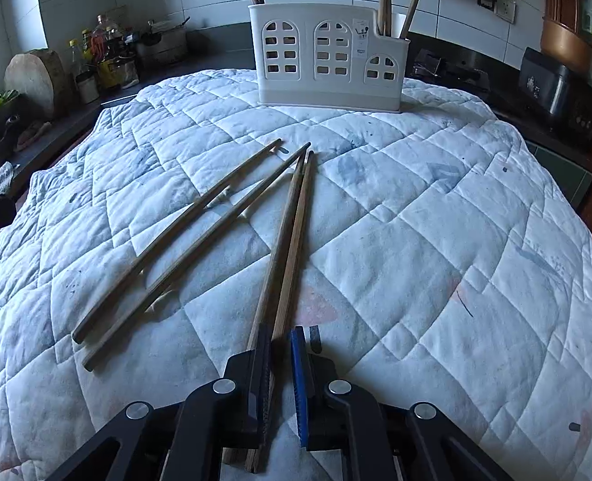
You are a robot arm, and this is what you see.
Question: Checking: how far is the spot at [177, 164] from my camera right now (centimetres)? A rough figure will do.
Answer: 24 centimetres, roughly.

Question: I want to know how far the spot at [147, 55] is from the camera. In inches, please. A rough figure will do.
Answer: Roughly 28 inches from the viewpoint.

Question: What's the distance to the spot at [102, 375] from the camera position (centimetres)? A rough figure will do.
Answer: Approximately 11 centimetres.

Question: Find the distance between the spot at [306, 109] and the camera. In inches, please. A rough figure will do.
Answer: 13 inches or so.

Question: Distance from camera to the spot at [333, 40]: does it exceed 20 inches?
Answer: No

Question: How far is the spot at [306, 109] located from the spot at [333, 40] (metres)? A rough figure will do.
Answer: Just about 0.10 metres.

